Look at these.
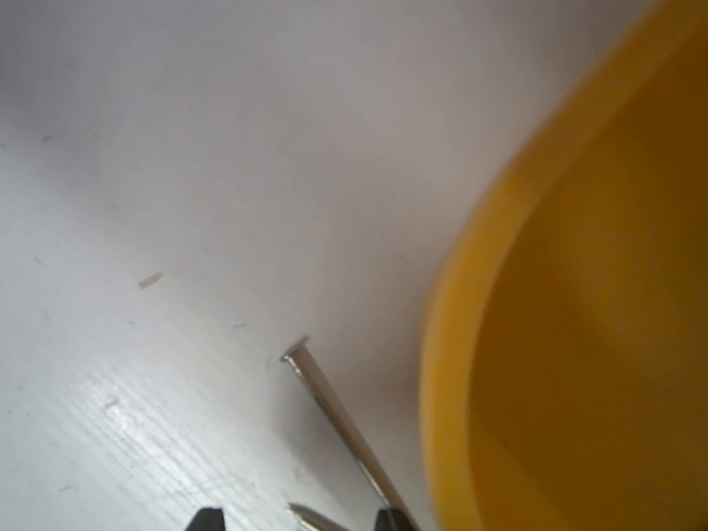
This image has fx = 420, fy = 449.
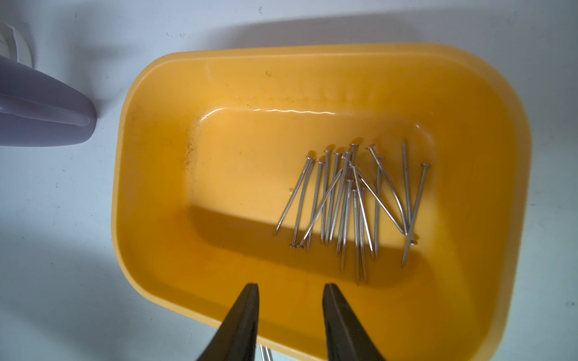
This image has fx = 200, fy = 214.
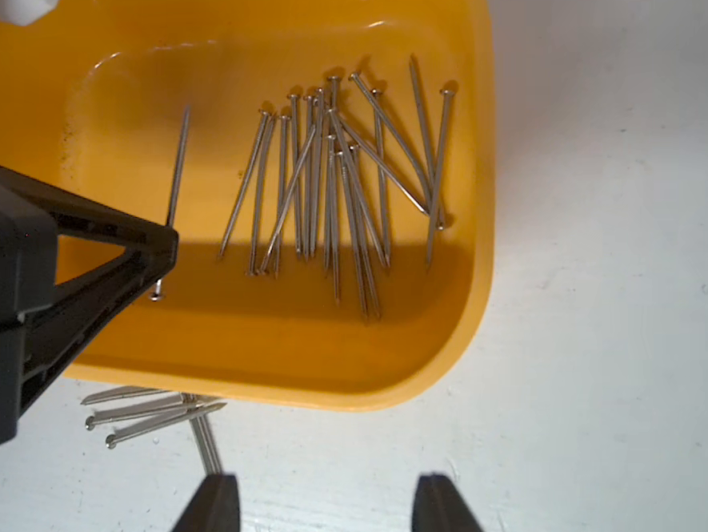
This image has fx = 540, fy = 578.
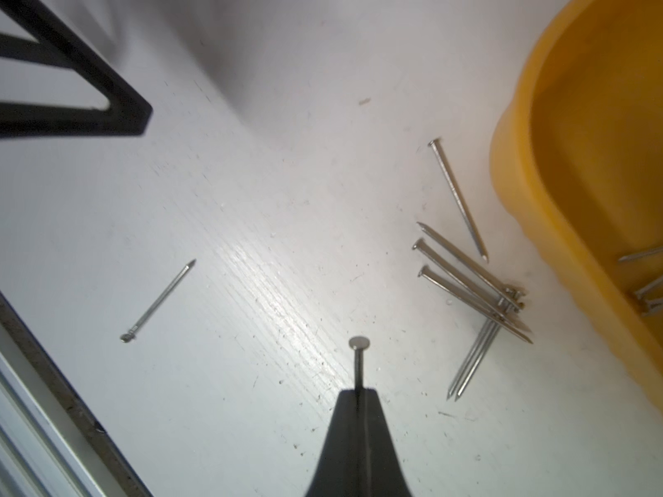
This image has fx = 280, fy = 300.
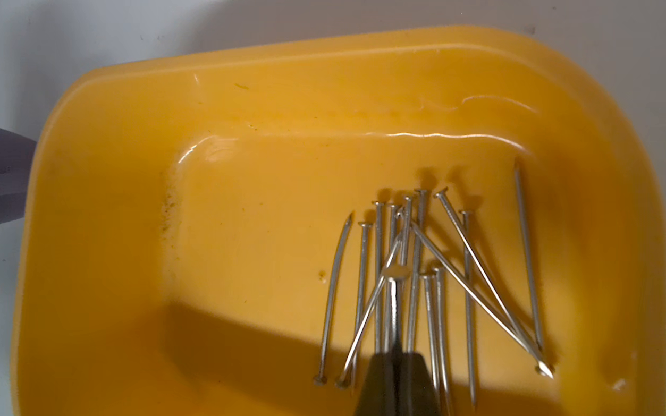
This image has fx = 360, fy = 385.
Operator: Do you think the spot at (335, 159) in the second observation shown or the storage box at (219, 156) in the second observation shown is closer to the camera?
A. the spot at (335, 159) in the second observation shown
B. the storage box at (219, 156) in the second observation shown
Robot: A.
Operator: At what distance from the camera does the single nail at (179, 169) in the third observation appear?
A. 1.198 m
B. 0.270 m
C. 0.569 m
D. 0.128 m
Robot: B.
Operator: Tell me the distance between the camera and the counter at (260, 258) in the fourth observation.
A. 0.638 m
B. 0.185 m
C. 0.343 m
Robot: B.
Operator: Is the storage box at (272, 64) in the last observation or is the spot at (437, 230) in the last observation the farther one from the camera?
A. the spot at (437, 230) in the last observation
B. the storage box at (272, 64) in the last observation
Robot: A.
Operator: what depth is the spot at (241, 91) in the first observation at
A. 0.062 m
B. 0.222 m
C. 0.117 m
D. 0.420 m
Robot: C.
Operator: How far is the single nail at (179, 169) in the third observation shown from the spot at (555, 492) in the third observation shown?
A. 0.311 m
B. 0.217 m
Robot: B.
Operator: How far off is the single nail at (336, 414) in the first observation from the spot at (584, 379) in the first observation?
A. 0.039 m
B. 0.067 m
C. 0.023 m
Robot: B.
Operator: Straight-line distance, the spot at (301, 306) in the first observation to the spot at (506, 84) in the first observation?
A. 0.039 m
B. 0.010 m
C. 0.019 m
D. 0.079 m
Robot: D.
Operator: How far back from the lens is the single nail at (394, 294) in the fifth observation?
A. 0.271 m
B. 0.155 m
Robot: B.
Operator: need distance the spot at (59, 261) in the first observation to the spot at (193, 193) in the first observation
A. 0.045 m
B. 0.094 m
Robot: A.
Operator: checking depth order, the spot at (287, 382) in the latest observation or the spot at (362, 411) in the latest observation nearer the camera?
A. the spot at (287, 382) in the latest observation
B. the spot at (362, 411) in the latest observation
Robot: B.
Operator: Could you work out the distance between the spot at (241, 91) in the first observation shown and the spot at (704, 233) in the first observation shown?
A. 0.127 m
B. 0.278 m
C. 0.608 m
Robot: A.
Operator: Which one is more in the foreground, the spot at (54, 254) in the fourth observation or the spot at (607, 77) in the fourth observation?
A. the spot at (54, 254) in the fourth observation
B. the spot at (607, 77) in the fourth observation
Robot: B.
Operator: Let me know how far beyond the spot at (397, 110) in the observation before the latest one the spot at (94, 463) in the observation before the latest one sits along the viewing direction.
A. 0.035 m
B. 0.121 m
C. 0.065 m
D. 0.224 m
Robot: C.
